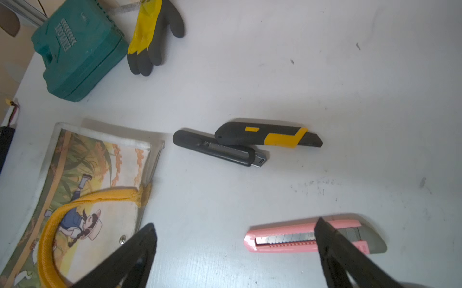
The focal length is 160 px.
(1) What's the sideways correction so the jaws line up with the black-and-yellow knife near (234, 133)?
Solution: Right by 0.3cm.
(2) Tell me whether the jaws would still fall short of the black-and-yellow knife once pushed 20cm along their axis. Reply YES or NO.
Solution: NO.
